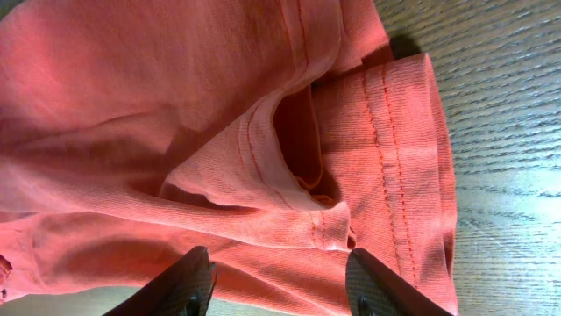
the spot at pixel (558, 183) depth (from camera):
9.2 centimeters
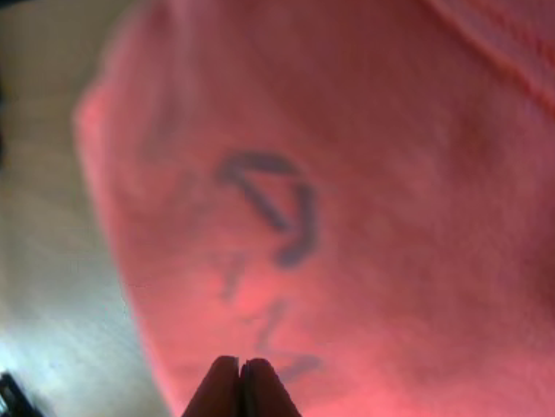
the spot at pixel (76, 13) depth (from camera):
30.2 centimeters
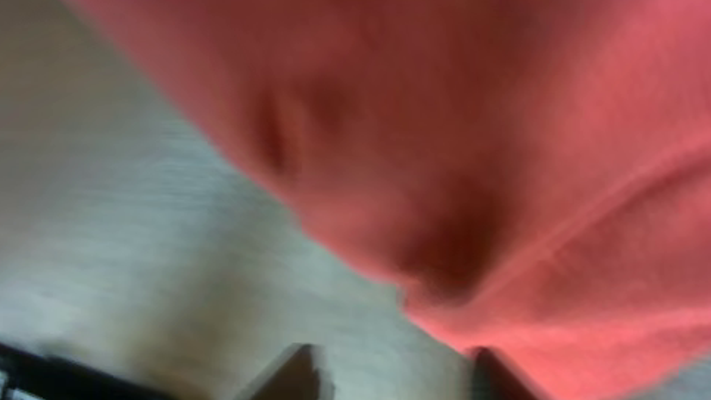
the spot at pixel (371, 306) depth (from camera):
19.3 centimeters
